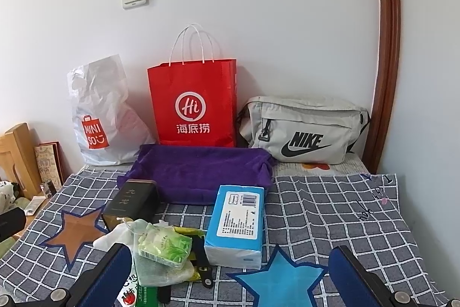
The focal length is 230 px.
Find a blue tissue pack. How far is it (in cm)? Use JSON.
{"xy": [235, 233], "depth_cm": 36.5}
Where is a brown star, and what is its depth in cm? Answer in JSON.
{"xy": [79, 231], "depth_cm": 42.9}
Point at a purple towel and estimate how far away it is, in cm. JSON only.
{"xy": [188, 175], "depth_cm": 59.9}
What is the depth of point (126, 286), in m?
0.315
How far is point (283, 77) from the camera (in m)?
0.665
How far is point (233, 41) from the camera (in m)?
0.612
